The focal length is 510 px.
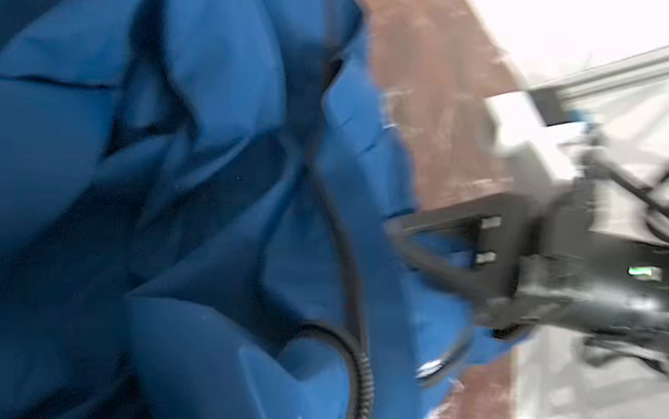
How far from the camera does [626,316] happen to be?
27.1cm

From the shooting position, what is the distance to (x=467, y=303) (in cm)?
29.0

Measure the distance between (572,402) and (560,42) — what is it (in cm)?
51.4

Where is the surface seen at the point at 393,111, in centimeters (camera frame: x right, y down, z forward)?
(5.4, -8.9, 54.6)

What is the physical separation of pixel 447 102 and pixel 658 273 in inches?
15.96

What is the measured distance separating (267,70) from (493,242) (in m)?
0.15

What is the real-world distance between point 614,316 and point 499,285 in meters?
0.05

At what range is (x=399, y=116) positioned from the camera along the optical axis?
55.6cm

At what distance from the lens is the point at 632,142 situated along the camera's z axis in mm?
891

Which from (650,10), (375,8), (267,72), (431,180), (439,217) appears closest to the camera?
(267,72)

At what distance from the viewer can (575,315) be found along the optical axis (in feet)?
0.89

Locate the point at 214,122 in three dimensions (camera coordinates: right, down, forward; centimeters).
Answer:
(-5.6, -3.6, 23.2)

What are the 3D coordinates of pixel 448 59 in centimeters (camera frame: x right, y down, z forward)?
(12.9, -16.2, 66.3)

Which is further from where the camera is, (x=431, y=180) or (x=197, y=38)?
(x=431, y=180)

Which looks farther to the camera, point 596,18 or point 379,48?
point 596,18

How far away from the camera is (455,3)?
696mm

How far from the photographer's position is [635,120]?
90.0cm

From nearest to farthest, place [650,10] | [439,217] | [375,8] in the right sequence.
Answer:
1. [439,217]
2. [375,8]
3. [650,10]

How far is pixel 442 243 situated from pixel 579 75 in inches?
29.72

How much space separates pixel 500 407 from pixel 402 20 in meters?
0.48

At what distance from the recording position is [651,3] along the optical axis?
2.678 ft

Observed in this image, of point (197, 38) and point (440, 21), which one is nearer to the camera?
point (197, 38)

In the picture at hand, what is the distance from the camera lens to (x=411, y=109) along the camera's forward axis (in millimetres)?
577
